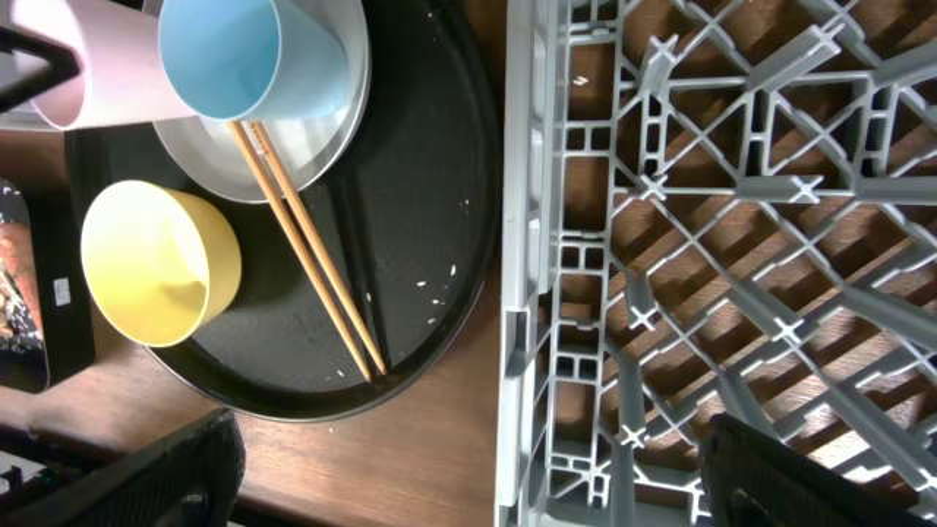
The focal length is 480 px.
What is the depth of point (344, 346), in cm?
35.1
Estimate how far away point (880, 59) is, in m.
0.230
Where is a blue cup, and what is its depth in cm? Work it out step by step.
Location: (255, 63)
Edge pixels: (161, 60), (346, 60)
Size in the image = 346 - 161 = 185 px
Physical size ~ 10.0 cm
Depth = focal length * physical size / size in the image = 480 * 10.0 / 185 = 25.9 cm
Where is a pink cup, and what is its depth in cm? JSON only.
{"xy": [122, 94], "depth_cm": 26.6}
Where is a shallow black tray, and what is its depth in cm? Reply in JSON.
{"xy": [404, 202], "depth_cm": 31.9}
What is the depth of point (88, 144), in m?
0.386
